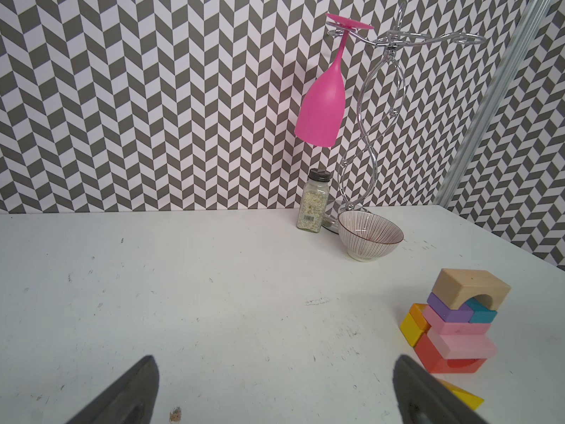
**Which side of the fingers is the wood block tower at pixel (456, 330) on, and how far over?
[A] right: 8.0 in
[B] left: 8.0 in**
[A] right: 8.0 in

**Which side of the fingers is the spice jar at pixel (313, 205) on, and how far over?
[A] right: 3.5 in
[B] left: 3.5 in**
[A] right: 3.5 in

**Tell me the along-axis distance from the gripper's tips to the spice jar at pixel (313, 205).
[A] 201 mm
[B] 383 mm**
[B] 383 mm

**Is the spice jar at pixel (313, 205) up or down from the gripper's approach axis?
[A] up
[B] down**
[B] down

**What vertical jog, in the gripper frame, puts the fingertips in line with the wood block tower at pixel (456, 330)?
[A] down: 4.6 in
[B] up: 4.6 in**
[A] down: 4.6 in

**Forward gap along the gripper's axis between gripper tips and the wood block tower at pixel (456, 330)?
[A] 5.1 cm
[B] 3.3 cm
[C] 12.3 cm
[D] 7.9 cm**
[C] 12.3 cm

